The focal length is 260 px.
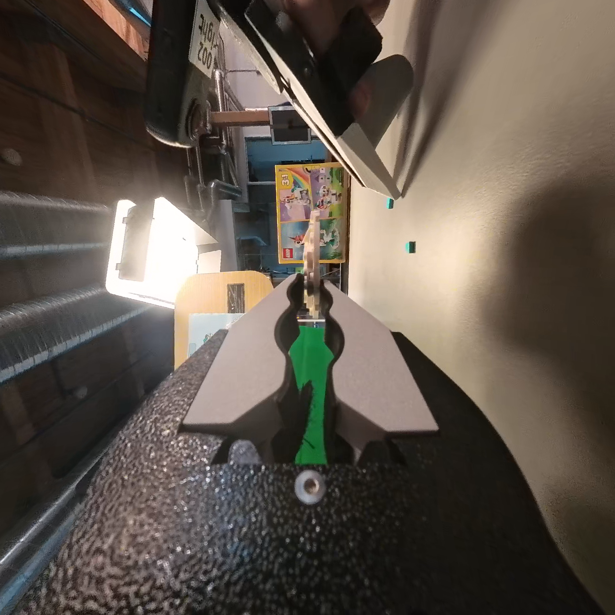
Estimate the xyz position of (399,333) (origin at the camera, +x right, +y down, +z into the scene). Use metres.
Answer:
(0.034, 0.010, 0.095)

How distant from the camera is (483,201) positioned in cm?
10.0

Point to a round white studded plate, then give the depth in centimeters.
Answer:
(313,248), 12.5 centimeters

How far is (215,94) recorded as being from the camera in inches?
181.30

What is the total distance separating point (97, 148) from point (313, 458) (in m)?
4.28

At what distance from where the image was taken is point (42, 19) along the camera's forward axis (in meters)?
2.24

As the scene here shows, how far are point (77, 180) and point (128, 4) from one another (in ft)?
6.04

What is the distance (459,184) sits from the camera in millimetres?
117

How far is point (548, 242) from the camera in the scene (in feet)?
0.24

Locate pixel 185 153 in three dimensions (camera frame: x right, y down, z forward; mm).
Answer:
(-2171, -2743, 4608)

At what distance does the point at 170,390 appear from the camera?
0.07 meters

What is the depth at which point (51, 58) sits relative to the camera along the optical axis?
7.713 feet

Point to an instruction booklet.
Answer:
(206, 332)

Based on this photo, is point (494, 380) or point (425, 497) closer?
point (425, 497)

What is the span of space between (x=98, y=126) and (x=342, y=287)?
4.13 meters

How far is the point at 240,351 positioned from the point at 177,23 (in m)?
0.19

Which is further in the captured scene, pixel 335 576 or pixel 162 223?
pixel 162 223

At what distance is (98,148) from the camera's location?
3070 mm

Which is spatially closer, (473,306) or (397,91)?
(473,306)
